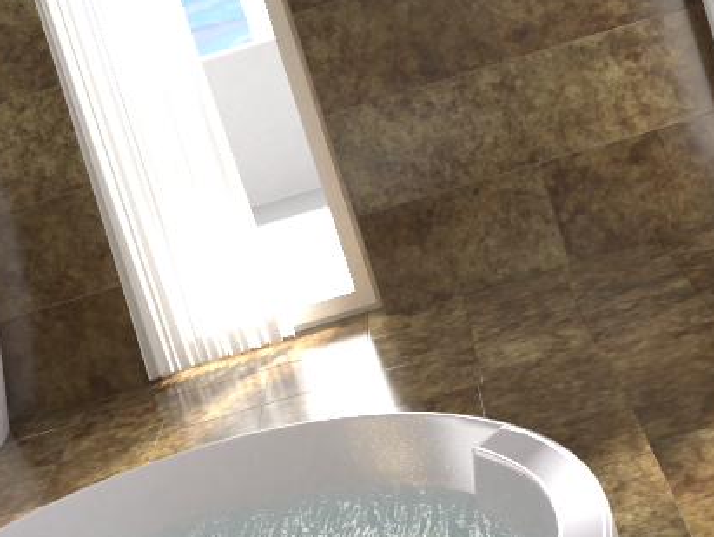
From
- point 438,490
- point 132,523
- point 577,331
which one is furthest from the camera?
point 577,331

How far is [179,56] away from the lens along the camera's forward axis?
497cm

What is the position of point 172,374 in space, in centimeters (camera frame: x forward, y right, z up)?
(531, -64, -35)

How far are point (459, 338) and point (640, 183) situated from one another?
2.79 ft

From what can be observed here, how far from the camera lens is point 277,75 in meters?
7.58

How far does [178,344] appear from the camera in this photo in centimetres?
518

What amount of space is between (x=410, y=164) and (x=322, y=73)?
0.42 m

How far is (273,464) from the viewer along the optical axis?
12.6 ft

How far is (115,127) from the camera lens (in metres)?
5.04

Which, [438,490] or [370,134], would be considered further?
[370,134]

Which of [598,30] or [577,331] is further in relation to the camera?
[598,30]

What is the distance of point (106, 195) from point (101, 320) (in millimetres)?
452

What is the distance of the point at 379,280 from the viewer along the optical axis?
5175mm

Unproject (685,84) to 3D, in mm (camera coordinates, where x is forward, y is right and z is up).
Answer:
(4982, 1077, 608)

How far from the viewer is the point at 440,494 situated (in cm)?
355

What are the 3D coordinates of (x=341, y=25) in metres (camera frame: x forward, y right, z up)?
(4.94, -0.05, 0.80)

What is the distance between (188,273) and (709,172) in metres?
1.76

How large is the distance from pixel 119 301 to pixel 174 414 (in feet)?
1.70

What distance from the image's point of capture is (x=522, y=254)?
5143 millimetres

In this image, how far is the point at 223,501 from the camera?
3.85 m

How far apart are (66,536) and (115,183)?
1.56m

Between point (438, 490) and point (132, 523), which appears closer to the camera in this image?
point (438, 490)

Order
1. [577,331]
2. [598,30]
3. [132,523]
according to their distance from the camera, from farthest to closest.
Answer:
[598,30], [577,331], [132,523]
